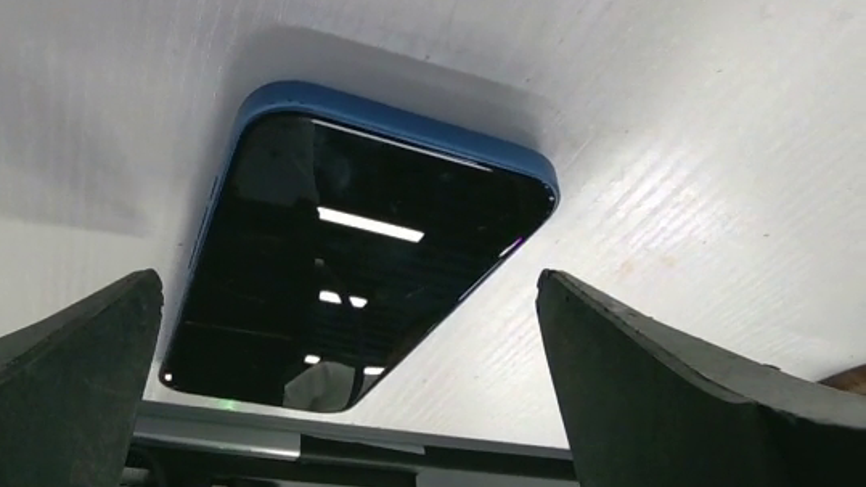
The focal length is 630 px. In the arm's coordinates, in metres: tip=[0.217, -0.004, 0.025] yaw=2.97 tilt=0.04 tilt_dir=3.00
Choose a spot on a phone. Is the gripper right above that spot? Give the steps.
Phone: pixel (357, 217)
Where the gripper would land: (347, 260)
Error right in the image ≈ 0.002 m
Error up in the image ≈ 0.016 m
Image right, in the arm's axes = (cos(yaw), sin(yaw)) = (cos(2.97), sin(2.97)) = (-0.985, 0.171)
Image up, in the arm's axes = (-sin(yaw), cos(yaw)) = (-0.171, -0.985)
Move = error right × image right + error up × image up = 0.002 × (-0.985, 0.171) + 0.016 × (-0.171, -0.985) = (-0.005, -0.015) m
Target = tip + move = (0.217, -0.004) + (-0.005, -0.015) = (0.212, -0.019) m
Length of the move = √((-0.005)² + (-0.015)²) = 0.016 m
Lined up (within 0.02 m)? 0.016 < 0.02, so yes
